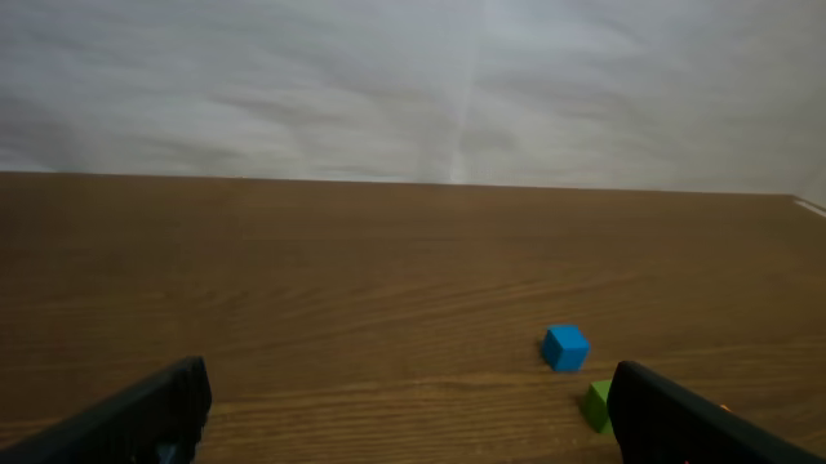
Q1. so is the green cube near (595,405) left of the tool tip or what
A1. no

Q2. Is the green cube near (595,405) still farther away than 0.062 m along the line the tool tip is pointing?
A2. yes

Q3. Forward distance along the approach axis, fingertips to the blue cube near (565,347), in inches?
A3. 7.9 in along the approach axis.

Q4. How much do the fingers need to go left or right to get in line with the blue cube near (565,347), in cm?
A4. About 12.0 cm to the right, I think.

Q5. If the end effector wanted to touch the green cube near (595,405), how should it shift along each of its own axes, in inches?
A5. It's 5.2 in to the right, 6.9 in down and 6.1 in forward in the gripper's frame.

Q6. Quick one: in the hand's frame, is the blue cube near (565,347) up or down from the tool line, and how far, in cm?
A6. The TCP, moving up or down in the end effector's frame to center on the blue cube near (565,347), needs to go 16.3 cm down.

